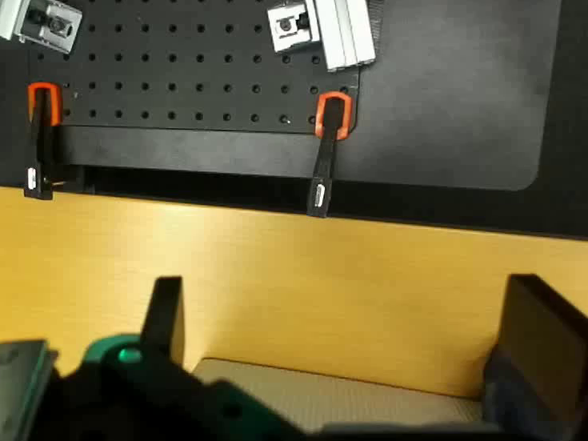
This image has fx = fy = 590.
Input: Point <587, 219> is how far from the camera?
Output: roughly 135.1 cm
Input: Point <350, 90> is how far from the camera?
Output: roughly 60.0 cm
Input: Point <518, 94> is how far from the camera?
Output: roughly 59.2 cm
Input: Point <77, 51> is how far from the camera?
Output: roughly 62.3 cm
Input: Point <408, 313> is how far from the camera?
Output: roughly 63.3 cm
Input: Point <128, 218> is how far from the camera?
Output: roughly 64.3 cm
